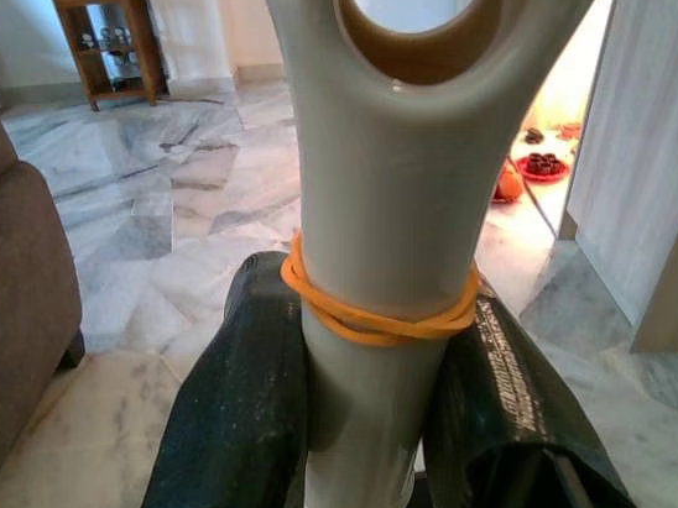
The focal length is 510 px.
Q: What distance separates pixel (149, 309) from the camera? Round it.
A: Roughly 1.21 metres.
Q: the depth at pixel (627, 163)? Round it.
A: Roughly 0.97 metres.
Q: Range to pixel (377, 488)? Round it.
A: Roughly 0.09 metres.
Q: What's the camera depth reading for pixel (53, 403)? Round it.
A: Roughly 1.00 metres.
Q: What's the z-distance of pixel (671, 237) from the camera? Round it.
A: Roughly 0.85 metres.
